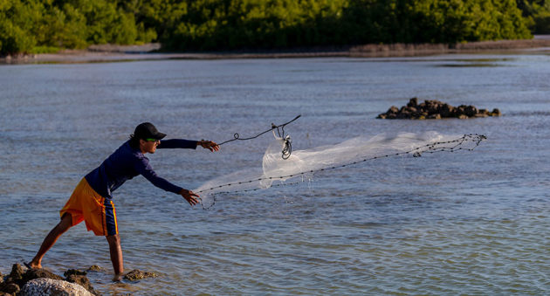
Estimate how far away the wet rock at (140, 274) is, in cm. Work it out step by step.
Endpoints: (123, 278), (156, 272)
Physical span ≈ 37.0 cm
Apparent span = √((156 − 123)² + (278 − 272)²) = 34 px
Focal length ≈ 1550 px
Depth = focal length × physical span / apparent span = 1550 × 37.0 / 34 = 1686.8 cm
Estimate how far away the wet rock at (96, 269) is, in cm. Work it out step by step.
Endpoints: (86, 268), (103, 270)
Physical span ≈ 20.0 cm
Apparent span = √((103 − 86)² + (270 − 268)²) = 17 px
Depth = focal length × physical span / apparent span = 1550 × 20.0 / 17 = 1823.5 cm
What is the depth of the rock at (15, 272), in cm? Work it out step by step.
Endpoints: (19, 263), (9, 281)
Physical span ≈ 22.2 cm
Apparent span = √((19 − 9)² + (281 − 263)²) = 21 px
Depth = focal length × physical span / apparent span = 1550 × 22.2 / 21 = 1638.6 cm
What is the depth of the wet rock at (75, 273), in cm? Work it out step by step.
Endpoints: (63, 274), (86, 272)
Physical span ≈ 25.8 cm
Apparent span = √((86 − 63)² + (274 − 272)²) = 23 px
Depth = focal length × physical span / apparent span = 1550 × 25.8 / 23 = 1738.7 cm
